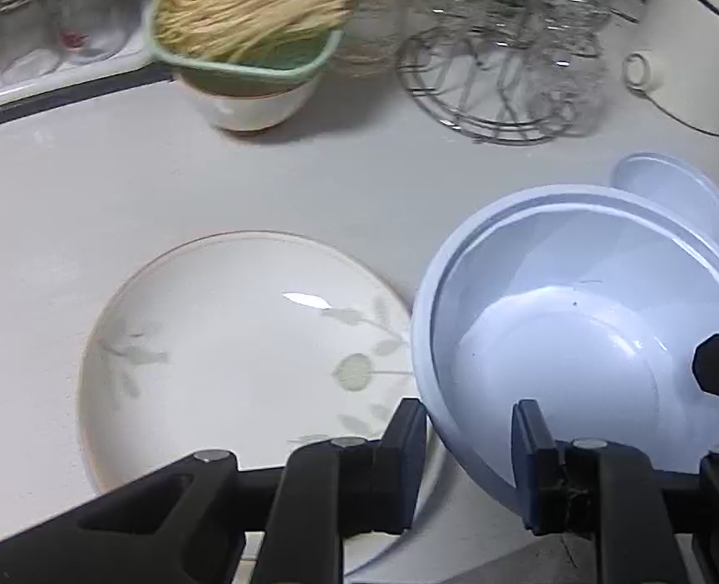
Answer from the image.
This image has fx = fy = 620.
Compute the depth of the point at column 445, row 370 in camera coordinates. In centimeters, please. 18.7 centimeters
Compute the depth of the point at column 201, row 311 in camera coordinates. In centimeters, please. 36.1 centimeters
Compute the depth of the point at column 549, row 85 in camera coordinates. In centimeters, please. 45.0 centimeters
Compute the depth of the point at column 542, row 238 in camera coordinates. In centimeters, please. 20.4 centimeters
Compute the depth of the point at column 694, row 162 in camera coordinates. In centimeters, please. 51.2 centimeters
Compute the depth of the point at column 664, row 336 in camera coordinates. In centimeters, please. 20.2 centimeters
